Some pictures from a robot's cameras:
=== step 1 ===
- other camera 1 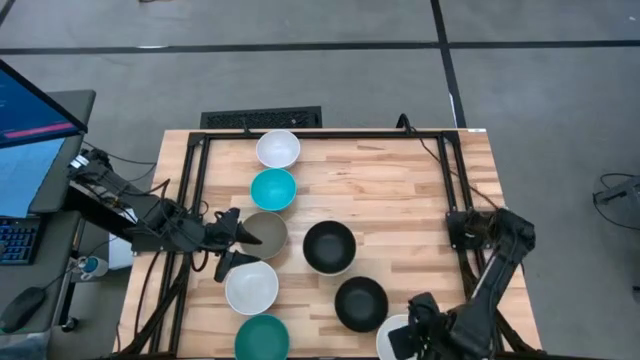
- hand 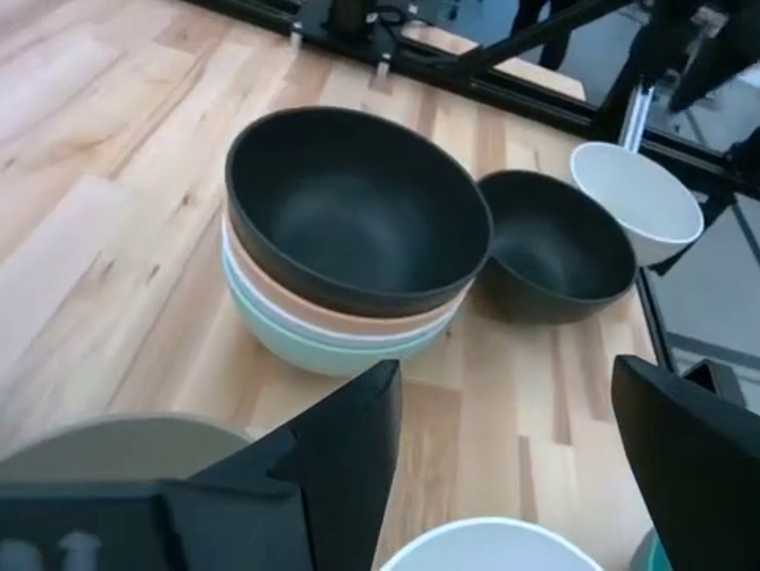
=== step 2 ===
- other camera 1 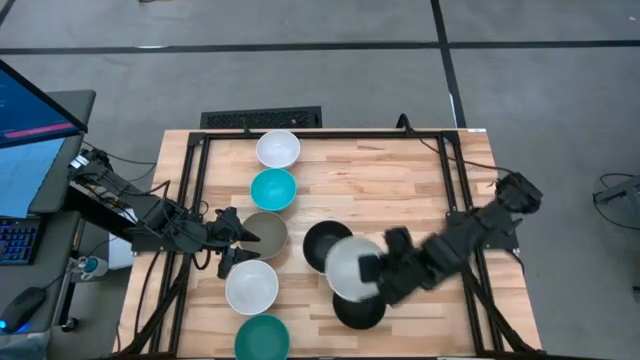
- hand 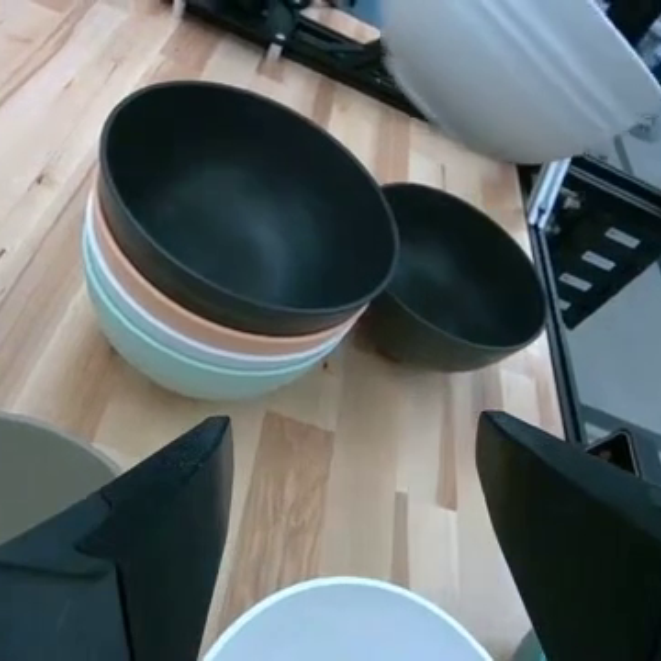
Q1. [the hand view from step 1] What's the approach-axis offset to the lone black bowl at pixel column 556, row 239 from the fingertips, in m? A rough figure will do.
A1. 0.37 m

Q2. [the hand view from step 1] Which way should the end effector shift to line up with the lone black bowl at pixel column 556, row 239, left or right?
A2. right

